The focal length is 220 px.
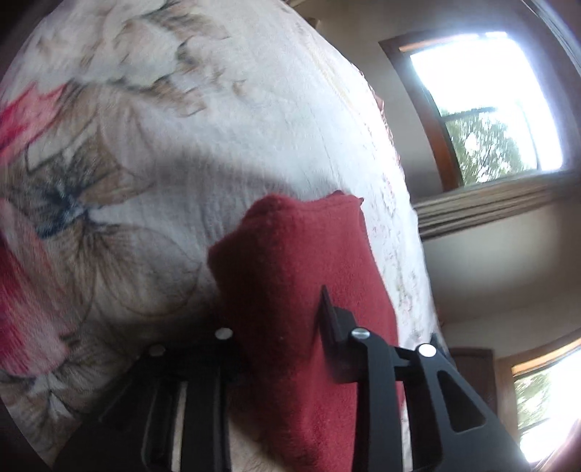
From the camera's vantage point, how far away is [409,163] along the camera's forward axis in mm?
1526

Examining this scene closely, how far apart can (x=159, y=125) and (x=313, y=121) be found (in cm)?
23.0

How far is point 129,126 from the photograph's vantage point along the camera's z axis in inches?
2.60

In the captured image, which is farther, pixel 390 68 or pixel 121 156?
pixel 390 68

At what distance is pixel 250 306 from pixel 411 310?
2.408ft

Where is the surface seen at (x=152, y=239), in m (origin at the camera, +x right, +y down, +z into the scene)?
(-0.052, 0.001, 0.072)

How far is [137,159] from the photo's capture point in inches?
2.73

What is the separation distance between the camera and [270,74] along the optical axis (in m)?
0.195

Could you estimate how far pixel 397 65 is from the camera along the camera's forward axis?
4.191ft

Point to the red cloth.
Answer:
(301, 276)

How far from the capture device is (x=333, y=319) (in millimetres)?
89

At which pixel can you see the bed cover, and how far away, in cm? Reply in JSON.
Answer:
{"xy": [254, 120], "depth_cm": 15.0}

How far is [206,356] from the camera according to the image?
66 mm

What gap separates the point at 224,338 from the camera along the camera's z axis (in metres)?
0.080

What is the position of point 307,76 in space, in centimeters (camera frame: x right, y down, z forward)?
(2.7, -27.9, 30.9)

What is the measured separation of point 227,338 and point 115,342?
0.045 m

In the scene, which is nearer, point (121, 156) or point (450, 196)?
point (121, 156)

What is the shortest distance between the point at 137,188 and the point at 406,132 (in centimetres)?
188.5

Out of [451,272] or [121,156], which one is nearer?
[121,156]
